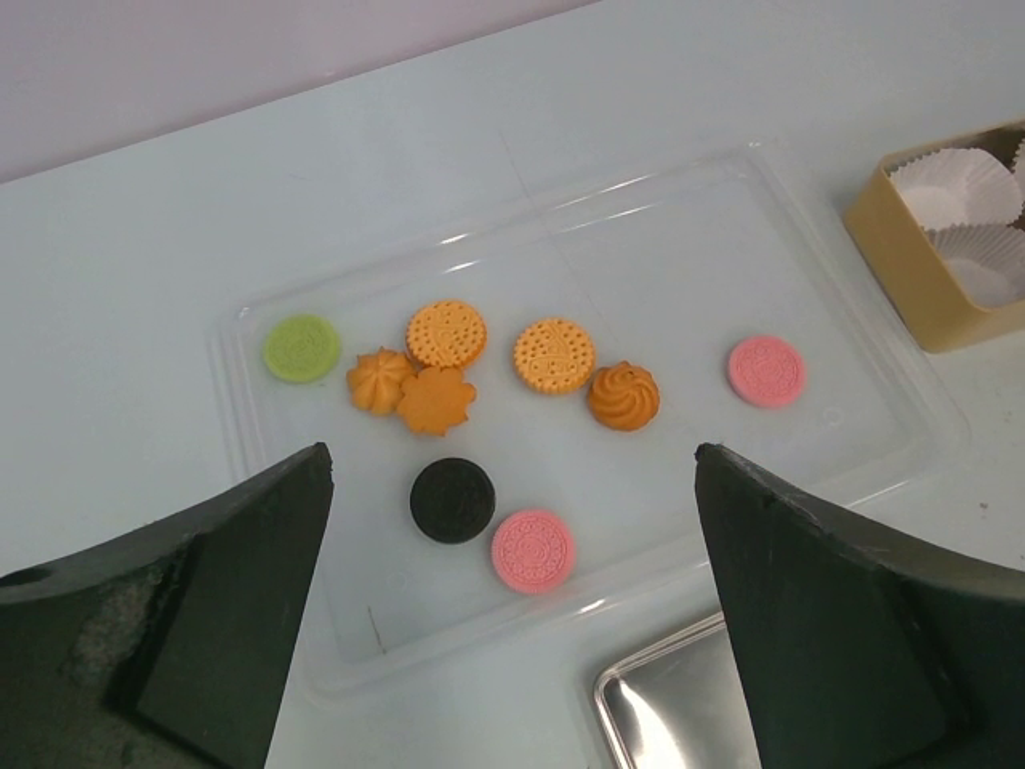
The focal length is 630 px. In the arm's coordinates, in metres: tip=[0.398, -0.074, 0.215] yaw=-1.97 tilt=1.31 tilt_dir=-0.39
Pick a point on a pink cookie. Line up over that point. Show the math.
Pink cookie: pixel (532, 545)
Where the gripper would land: (529, 578)
Offset right in the image: about 0.002 m
Offset up in the image: about 0.017 m
Image right, in the arm's axes = (cos(yaw), sin(yaw)) = (cos(-1.97), sin(-1.97)) = (-0.389, -0.921)
Image up, in the arm's axes = (-sin(yaw), cos(yaw)) = (0.921, -0.389)
Move = offset right * image right + offset up * image up = 0.002 * (-0.389, -0.921) + 0.017 * (0.921, -0.389) = (0.015, -0.008) m
Goal = tip + move = (0.398, -0.074) + (0.015, -0.008) = (0.413, -0.082) m
Distance to move = sqrt(0.015^2 + (-0.008)^2) = 0.017 m
Lined up already (within 0.02 m)? 0.017 < 0.02, so yes
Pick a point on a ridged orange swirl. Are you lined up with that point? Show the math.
Ridged orange swirl: pixel (625, 391)
Where the gripper would land: (529, 578)
Offset right in the image: about 0.056 m
Offset up in the image: about 0.102 m
Image right, in the arm's axes = (cos(yaw), sin(yaw)) = (cos(-1.97), sin(-1.97)) = (-0.389, -0.921)
Image up, in the arm's axes = (-sin(yaw), cos(yaw)) = (0.921, -0.389)
Move = offset right * image right + offset up * image up = 0.056 * (-0.389, -0.921) + 0.102 * (0.921, -0.389) = (0.072, -0.091) m
Goal = tip + move = (0.398, -0.074) + (0.072, -0.091) = (0.470, -0.165) m
Distance to move = sqrt(0.072^2 + (-0.091)^2) = 0.116 m
Lined up (within 0.02 m)? 0.116 >= 0.02, so no
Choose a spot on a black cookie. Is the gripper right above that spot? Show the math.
Black cookie: pixel (454, 492)
Where the gripper would land: (529, 578)
Offset right in the image: about -0.040 m
Offset up in the image: about 0.044 m
Image right, in the arm's axes = (cos(yaw), sin(yaw)) = (cos(-1.97), sin(-1.97)) = (-0.389, -0.921)
Image up, in the arm's axes = (-sin(yaw), cos(yaw)) = (0.921, -0.389)
Move = offset right * image right + offset up * image up = -0.040 * (-0.389, -0.921) + 0.044 * (0.921, -0.389) = (0.056, 0.020) m
Goal = tip + move = (0.398, -0.074) + (0.056, 0.020) = (0.454, -0.054) m
Distance to move = sqrt(0.056^2 + 0.020^2) = 0.059 m
Lined up (within 0.02 m)? 0.059 >= 0.02, so no
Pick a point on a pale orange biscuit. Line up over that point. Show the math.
Pale orange biscuit: pixel (553, 356)
Where the gripper would land: (529, 578)
Offset right in the image: about 0.015 m
Offset up in the image: about 0.126 m
Image right, in the arm's axes = (cos(yaw), sin(yaw)) = (cos(-1.97), sin(-1.97)) = (-0.389, -0.921)
Image up, in the arm's axes = (-sin(yaw), cos(yaw)) = (0.921, -0.389)
Move = offset right * image right + offset up * image up = 0.015 * (-0.389, -0.921) + 0.126 * (0.921, -0.389) = (0.110, -0.063) m
Goal = tip + move = (0.398, -0.074) + (0.110, -0.063) = (0.508, -0.137) m
Distance to move = sqrt(0.110^2 + (-0.063)^2) = 0.127 m
Lined up already (within 0.02 m)? 0.127 >= 0.02, so no
